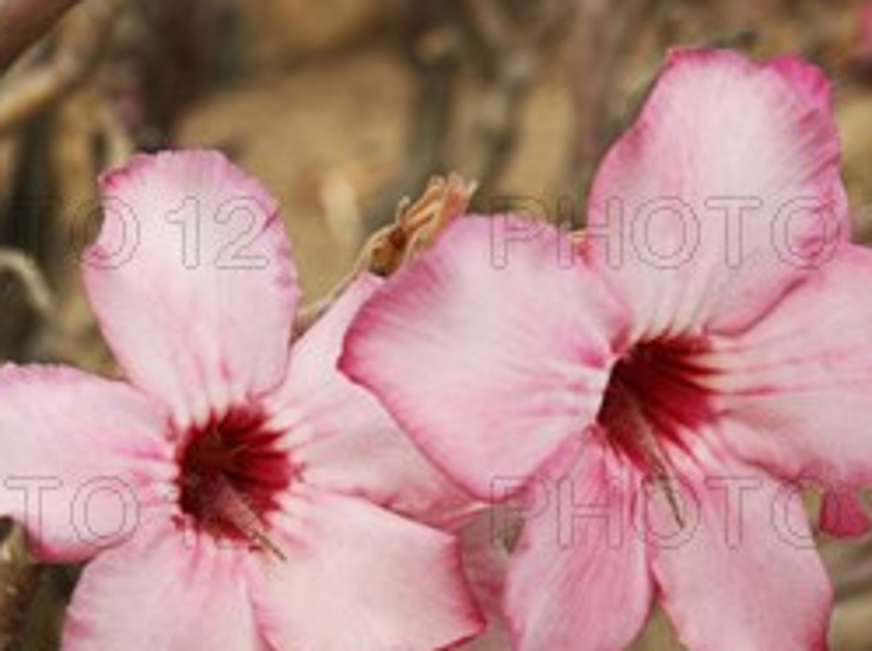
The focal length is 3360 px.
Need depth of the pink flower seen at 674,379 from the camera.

31.3cm

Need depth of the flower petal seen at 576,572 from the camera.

29.5cm

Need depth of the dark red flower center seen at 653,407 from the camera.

31.3cm

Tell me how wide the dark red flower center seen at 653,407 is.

1.0cm

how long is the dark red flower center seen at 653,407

1.6cm

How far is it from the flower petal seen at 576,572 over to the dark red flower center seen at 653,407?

2.5cm

